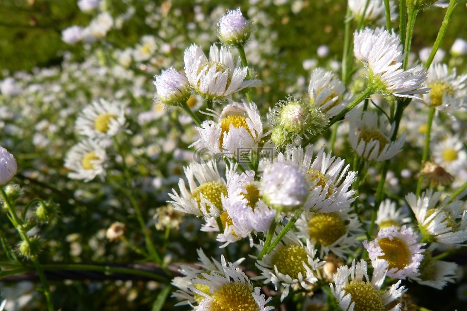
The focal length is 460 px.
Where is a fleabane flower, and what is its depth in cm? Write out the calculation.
Pixel: (214, 72)
Opposite edges: (183, 59), (254, 85)
Apparent size = √((254 - 183)² + (85 - 59)²) = 76 px
Physical size ≈ 1.7 cm
Depth = focal length × physical size / apparent size = 460 × 1.7 / 76 = 10.3 cm
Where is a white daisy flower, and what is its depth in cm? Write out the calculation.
Pixel: (322, 179)
Opposite edges: (292, 146), (348, 207)
Apparent size = √((348 - 292)² + (207 - 146)²) = 83 px
Physical size ≈ 1.6 cm
Depth = focal length × physical size / apparent size = 460 × 1.6 / 83 = 8.9 cm
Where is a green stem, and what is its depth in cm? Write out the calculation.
Pixel: (425, 147)
Opposite edges: (418, 195), (432, 107)
Apparent size = √((432 - 418)² + (195 - 107)²) = 89 px
Physical size ≈ 2.5 cm
Depth = focal length × physical size / apparent size = 460 × 2.5 / 89 = 12.9 cm
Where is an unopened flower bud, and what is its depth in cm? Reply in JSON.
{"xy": [234, 28], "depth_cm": 10.9}
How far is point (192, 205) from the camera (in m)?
0.103
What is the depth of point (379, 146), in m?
0.106
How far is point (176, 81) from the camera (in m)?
0.106
